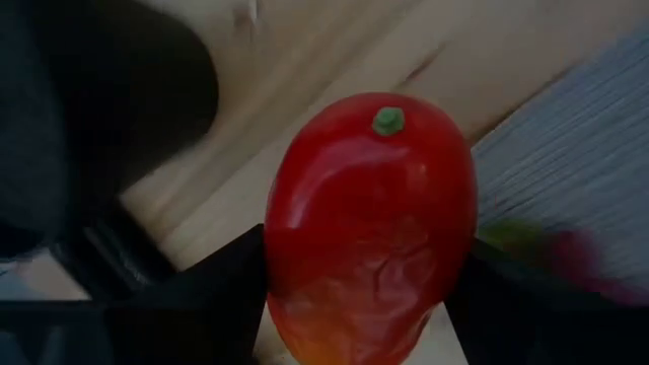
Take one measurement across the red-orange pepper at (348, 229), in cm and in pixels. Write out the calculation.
Physical size ≈ 5.3 cm
Endpoints: (265, 229), (474, 229)
Apparent size = 474 - 265 = 209 px
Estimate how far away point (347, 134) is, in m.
0.07
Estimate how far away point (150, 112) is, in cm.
13.4
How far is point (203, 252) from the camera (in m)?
0.22
